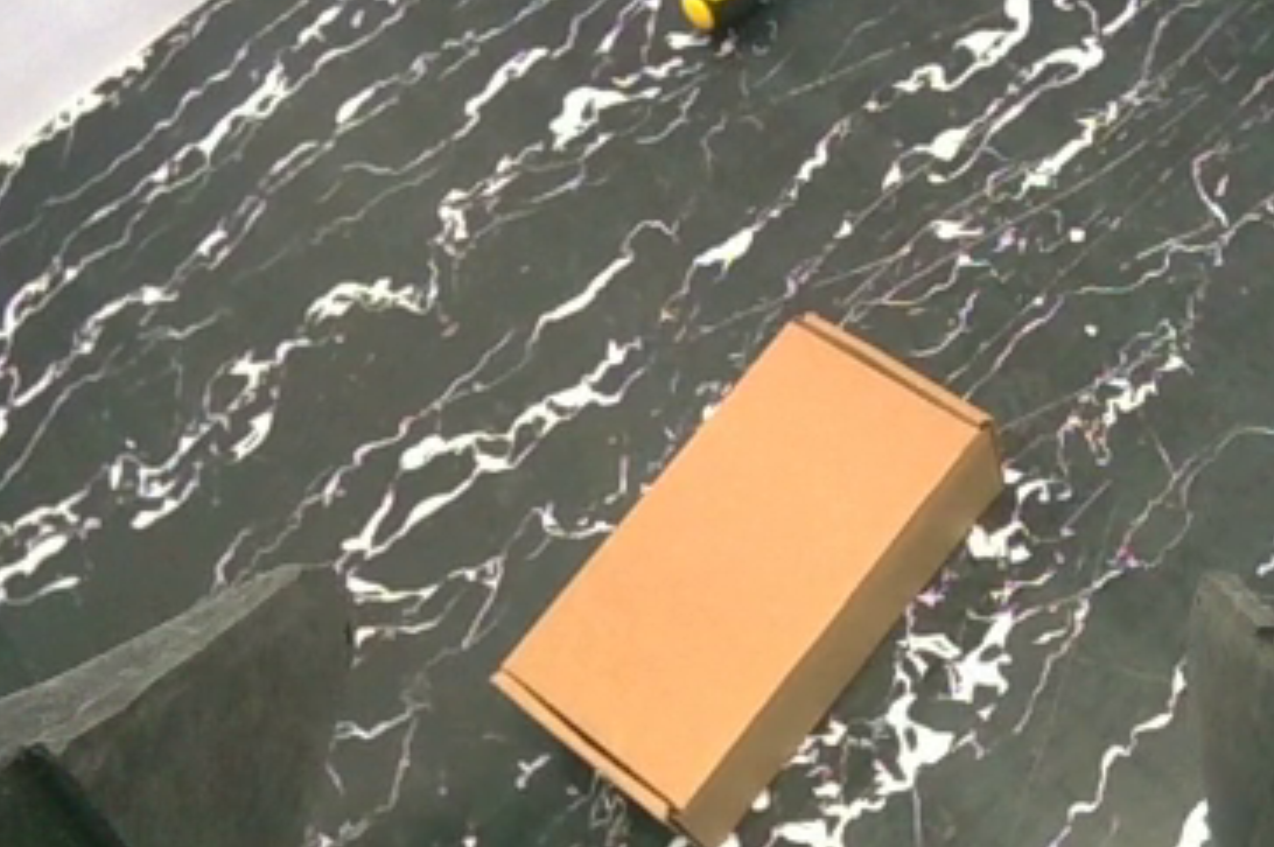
(1) Please, the length of the box @ column 684, row 666? Tell me briefly.
Solution: 183 mm end to end.
(2) To grasp the box @ column 684, row 666, what opening width is needed? Tell me briefly.
Solution: Around 101 mm across.
(3) Compute the depth of the box @ column 684, row 666 in camera coordinates. Tell me briefly.
Solution: Looks like 532 mm.
